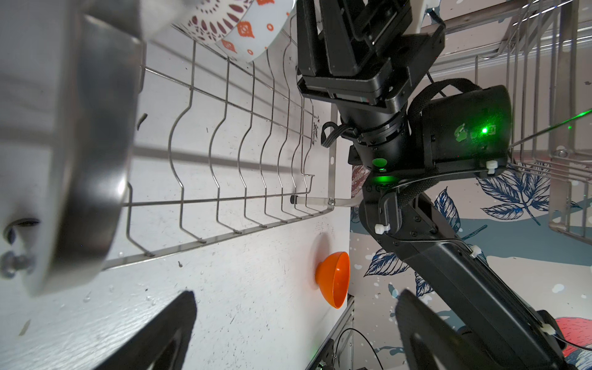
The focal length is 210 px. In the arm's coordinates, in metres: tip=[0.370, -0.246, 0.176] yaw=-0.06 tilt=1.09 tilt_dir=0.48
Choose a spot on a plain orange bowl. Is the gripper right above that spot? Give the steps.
Plain orange bowl: pixel (331, 275)
Going straight down, the gripper lands at: (131, 246)
Offset right in the picture ≈ 0.336 m
Offset up in the picture ≈ -0.133 m
Picture right, in the arm's axes = (cos(yaw), sin(yaw)) = (cos(-0.06), sin(-0.06)) = (0.998, -0.060)
Picture up, in the arm's axes = (-sin(yaw), cos(yaw)) = (0.060, 0.998)
Move = offset right · picture right + offset up · picture up = 0.336 · (0.998, -0.060) + (-0.133) · (0.060, 0.998) = (0.327, -0.153) m
Target = tip + move = (0.370, -0.246) + (0.327, -0.153) = (0.697, -0.399) m
Distance to move = √(0.327² + (-0.153)²) = 0.361 m
Lined up (within 0.02 m)? 0.361 ≥ 0.02, so no
